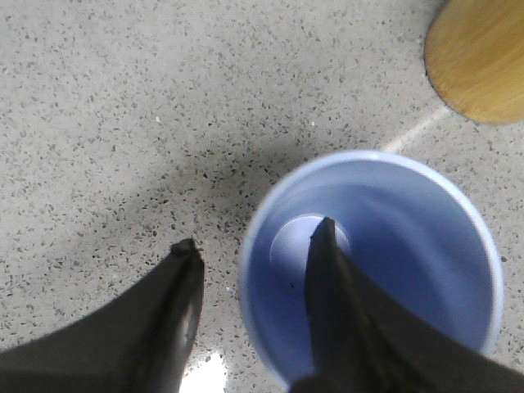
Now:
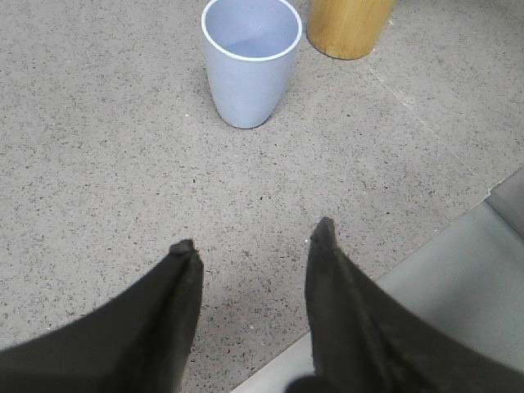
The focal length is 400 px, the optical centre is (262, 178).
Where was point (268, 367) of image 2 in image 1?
out of view
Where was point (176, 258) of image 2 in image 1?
on the gripper
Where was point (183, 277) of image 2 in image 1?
on the gripper
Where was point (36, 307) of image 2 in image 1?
out of view
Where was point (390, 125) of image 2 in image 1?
out of view
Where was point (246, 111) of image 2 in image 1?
hidden
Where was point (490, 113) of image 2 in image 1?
out of view
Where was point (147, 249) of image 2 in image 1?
out of view
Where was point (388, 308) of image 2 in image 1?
on the gripper
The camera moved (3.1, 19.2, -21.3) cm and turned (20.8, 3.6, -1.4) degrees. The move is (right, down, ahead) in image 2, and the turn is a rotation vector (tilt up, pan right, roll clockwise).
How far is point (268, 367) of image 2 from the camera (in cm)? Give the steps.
Match in image 1: out of view, so can't triangulate
Depth by eye ≈ 29.5 cm
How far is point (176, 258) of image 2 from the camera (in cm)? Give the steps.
Match in image 1: it moves with the camera, so can't triangulate
Depth by eye ≈ 10.3 cm
